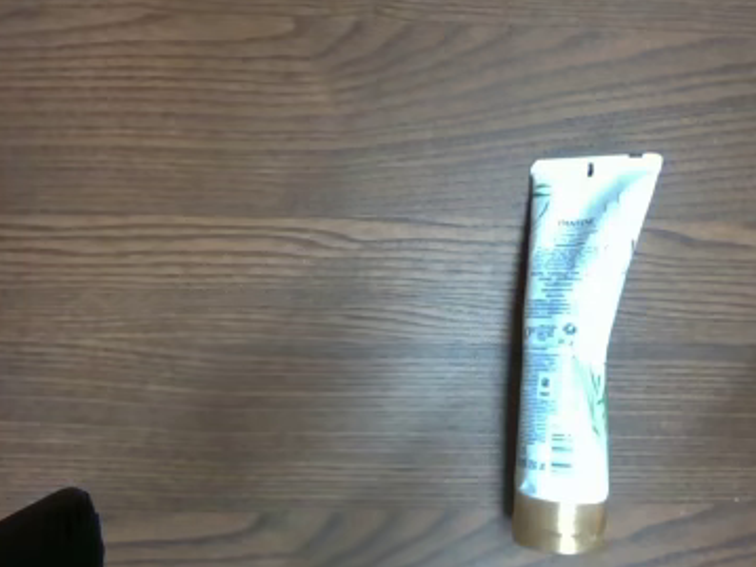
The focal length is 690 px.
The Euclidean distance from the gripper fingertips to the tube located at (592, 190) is 30 cm.
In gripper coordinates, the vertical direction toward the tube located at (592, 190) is down.
